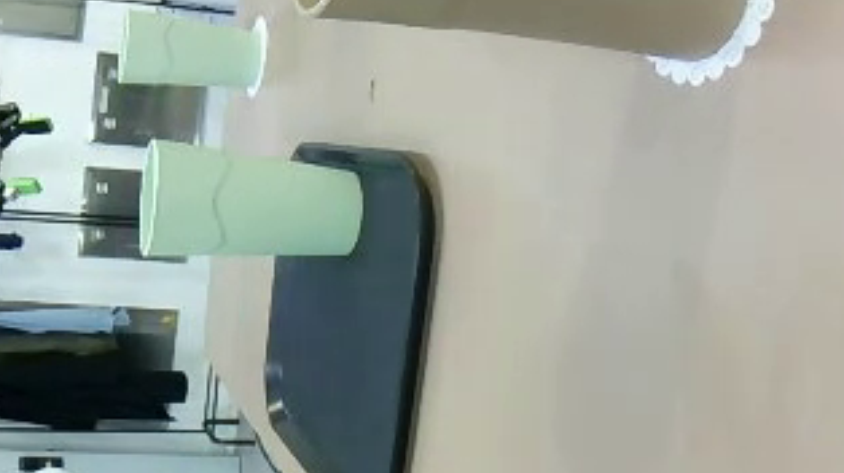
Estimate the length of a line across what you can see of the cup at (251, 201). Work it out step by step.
Physical size ≈ 7.1 cm
Endpoints: (251, 157), (251, 253)
Apparent size = 253 - 157 = 96 px
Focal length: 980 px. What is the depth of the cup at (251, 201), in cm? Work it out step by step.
Distance from the camera = focal length * physical size / apparent size = 980 * 7.1 / 96 = 72.5 cm
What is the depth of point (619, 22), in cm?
32.8
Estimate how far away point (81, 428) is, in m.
4.526
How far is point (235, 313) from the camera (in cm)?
114.7
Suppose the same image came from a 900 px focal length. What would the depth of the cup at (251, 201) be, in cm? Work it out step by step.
Distance from the camera = focal length * physical size / apparent size = 900 * 7.1 / 96 = 66.6 cm
